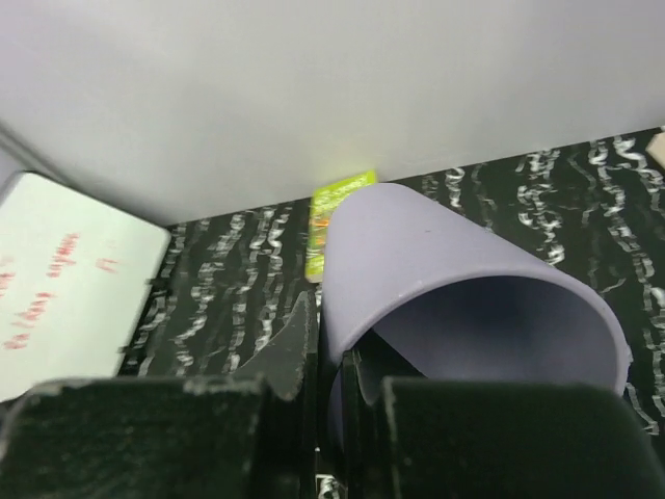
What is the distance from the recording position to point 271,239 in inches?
31.41

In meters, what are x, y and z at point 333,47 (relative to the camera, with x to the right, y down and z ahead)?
(-0.005, -0.282, 0.552)

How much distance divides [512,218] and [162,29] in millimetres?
572

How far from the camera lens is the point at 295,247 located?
76.3cm

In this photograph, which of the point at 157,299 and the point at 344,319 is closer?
the point at 344,319

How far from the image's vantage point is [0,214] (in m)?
0.71

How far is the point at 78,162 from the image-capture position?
79.2cm

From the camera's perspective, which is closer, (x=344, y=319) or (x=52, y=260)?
(x=344, y=319)

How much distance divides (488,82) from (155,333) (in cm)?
72.0

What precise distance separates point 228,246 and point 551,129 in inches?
24.50

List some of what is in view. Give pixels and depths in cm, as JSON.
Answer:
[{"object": "cup", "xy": [436, 260], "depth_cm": 10.3}]

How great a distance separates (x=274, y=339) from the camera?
100mm

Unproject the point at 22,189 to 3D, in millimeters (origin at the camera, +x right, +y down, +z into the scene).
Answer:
(-583, -119, 746)

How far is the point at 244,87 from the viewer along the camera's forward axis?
618mm

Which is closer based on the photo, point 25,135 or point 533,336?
point 533,336

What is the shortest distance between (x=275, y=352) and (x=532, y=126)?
673 mm

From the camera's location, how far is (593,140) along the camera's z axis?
64.6cm

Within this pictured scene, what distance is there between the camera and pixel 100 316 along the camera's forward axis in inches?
29.50
